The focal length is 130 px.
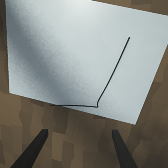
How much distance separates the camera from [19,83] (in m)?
0.421

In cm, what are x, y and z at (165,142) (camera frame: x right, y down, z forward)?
(26.5, 19.0, 38.2)

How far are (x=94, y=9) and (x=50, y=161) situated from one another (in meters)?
0.557

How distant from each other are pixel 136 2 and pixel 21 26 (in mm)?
304

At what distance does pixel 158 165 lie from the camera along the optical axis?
0.412m

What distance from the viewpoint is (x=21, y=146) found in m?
0.510

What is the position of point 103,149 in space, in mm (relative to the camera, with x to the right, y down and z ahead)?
(73, 239, 436)

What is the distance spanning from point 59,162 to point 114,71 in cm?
42.3

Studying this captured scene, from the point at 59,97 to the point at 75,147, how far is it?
0.205 meters

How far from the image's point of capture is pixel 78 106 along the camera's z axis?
40.0 centimetres

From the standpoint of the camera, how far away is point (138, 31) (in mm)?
310

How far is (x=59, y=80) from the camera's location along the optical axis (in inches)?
15.34

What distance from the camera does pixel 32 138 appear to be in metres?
0.484

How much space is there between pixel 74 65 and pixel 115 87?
0.135 m

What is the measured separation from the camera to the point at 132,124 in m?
0.386

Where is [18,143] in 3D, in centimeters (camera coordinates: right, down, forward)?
(-26.5, 24.2, 50.8)

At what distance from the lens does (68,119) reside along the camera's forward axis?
1.401 ft
